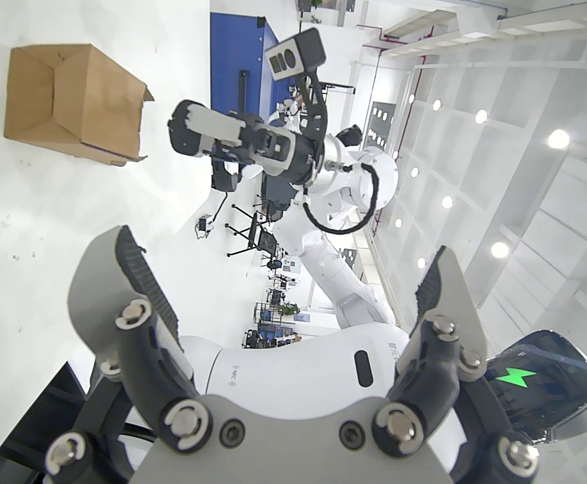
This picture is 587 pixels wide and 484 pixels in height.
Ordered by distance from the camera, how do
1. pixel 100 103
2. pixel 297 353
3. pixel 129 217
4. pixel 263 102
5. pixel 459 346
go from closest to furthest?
1. pixel 459 346
2. pixel 100 103
3. pixel 129 217
4. pixel 297 353
5. pixel 263 102

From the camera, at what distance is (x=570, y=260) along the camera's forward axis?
3.455 m

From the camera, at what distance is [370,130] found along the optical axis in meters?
7.349

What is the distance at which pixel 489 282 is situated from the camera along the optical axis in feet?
15.827

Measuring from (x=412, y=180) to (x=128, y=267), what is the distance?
7.377 metres

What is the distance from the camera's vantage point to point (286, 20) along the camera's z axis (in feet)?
19.172

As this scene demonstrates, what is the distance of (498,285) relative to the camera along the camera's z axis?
4556 millimetres

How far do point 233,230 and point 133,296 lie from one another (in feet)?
14.718

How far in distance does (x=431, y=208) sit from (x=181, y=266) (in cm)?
528.2

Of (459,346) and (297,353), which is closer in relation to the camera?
(459,346)

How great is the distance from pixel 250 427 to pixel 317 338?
0.534 meters

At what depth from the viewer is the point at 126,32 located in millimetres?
372

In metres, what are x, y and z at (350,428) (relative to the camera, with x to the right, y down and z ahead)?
(0.013, 0.041, 0.061)

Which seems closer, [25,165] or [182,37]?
[25,165]

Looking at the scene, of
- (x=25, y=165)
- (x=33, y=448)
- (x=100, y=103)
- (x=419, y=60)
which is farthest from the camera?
(x=419, y=60)

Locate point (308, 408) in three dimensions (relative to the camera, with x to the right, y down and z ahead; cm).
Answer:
(2.3, 25.8, 43.9)

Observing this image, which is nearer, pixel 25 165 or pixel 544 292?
pixel 25 165

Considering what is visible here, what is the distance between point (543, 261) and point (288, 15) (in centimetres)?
659.5

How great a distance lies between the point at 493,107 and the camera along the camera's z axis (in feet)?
14.844

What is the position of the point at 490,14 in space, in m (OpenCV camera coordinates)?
(3.138, -3.611, 4.170)

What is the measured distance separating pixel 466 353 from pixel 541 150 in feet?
17.396

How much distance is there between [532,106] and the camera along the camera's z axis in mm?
3834

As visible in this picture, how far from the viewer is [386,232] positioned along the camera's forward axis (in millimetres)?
7545
